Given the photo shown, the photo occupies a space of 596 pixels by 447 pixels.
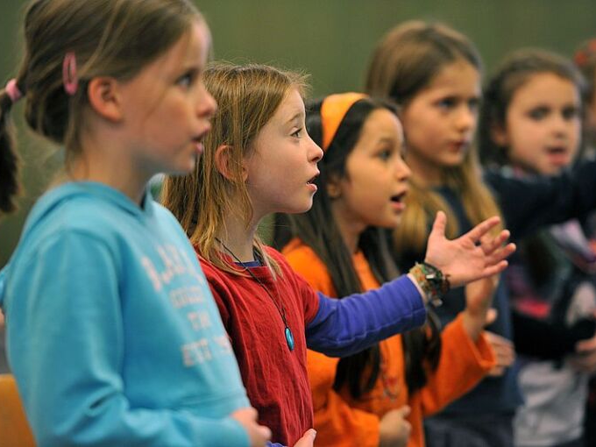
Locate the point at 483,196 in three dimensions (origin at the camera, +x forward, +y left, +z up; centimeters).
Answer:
(568, -53, 8)

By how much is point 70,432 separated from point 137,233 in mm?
355

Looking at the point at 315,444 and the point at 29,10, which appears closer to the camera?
the point at 29,10

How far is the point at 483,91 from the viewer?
24.3ft

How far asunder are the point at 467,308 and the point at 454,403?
0.72 meters

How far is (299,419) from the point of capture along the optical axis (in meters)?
3.54

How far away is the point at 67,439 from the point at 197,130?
1.64 feet

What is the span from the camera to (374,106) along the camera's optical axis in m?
4.79

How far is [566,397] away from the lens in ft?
21.3

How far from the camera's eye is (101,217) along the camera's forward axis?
102 inches

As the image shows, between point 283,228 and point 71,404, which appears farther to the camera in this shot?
point 283,228

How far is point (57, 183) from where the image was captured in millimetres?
2775

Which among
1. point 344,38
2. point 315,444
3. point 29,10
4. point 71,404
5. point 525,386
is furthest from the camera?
point 344,38

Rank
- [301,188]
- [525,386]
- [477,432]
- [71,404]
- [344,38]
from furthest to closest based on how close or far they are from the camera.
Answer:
[344,38]
[525,386]
[477,432]
[301,188]
[71,404]

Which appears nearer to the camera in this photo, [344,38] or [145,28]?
[145,28]

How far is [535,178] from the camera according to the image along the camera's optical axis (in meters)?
6.36

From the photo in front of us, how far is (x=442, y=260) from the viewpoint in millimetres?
3979

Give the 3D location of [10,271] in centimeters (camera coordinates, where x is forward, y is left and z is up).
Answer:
(267, 39, -6)

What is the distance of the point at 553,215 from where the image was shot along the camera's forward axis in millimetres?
6154

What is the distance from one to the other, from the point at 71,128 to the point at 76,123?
0.01 metres

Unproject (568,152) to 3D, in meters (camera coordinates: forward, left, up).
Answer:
(6.93, -0.95, 0.25)

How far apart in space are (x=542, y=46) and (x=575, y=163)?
278 inches

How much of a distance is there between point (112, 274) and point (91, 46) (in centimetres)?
34
